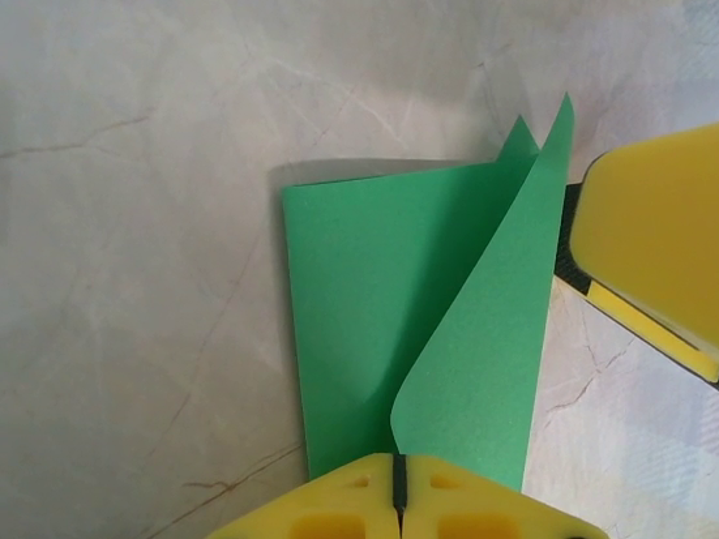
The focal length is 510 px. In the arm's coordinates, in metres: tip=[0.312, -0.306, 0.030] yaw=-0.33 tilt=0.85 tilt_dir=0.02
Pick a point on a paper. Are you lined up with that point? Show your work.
Paper: at (420, 272)
Where the gripper would land if it went straight down: (361, 463)
Error right in the picture ≈ 0.010 m
Error up in the picture ≈ 0.037 m
Picture right, in the arm's axes = (cos(yaw), sin(yaw)) = (cos(-0.33), sin(-0.33)) = (0.946, -0.324)
Picture up, in the arm's axes = (-sin(yaw), cos(yaw)) = (0.324, 0.946)
Move = error right * picture right + error up * picture up = 0.010 * (0.946, -0.324) + 0.037 * (0.324, 0.946) = (0.021, 0.032) m
Target = tip + move = (0.312, -0.306) + (0.021, 0.032) = (0.333, -0.274) m
Length of the move = sqrt(0.021^2 + 0.032^2) = 0.038 m
Lined up (within 0.02 m)? 0.038 >= 0.02, so no
